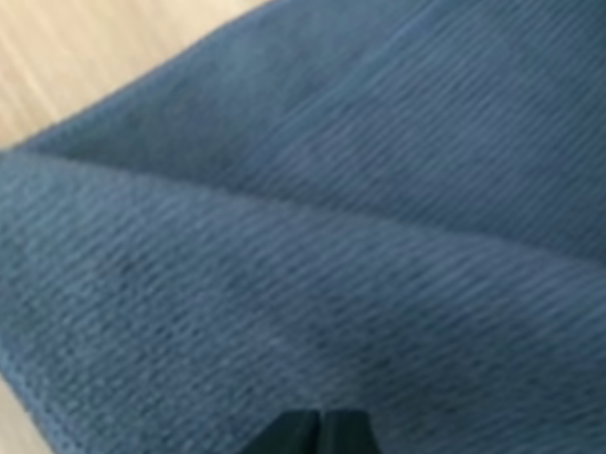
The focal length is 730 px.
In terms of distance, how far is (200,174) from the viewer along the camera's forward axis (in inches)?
6.38

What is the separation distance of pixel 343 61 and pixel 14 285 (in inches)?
3.31

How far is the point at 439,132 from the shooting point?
164 mm

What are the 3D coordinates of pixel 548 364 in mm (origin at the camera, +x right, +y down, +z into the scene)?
(47, 26, 134)

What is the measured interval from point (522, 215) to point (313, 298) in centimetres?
5.4

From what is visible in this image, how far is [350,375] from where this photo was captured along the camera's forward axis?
13.7 centimetres

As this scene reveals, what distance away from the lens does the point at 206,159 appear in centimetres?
16.3

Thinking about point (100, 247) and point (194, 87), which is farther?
point (194, 87)

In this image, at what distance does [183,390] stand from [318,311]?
28 mm

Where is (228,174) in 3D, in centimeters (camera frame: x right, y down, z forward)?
(-1.5, -1.1, 16.2)

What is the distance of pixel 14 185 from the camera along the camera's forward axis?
0.142 metres

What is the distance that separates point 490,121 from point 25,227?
0.099 meters

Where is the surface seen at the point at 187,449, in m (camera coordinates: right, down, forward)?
(-0.020, 0.040, 0.133)

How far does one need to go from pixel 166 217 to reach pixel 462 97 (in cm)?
7.2

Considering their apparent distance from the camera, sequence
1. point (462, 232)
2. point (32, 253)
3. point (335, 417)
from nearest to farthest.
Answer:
point (335, 417) → point (32, 253) → point (462, 232)

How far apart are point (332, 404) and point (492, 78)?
0.083m

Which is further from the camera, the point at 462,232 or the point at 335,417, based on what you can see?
the point at 462,232

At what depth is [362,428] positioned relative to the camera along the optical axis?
4.44 inches

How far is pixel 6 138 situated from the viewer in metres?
0.167

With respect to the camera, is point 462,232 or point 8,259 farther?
point 462,232

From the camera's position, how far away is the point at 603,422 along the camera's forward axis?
13.3cm

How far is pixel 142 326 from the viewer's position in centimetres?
13.6

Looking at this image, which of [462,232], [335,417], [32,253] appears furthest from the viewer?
[462,232]
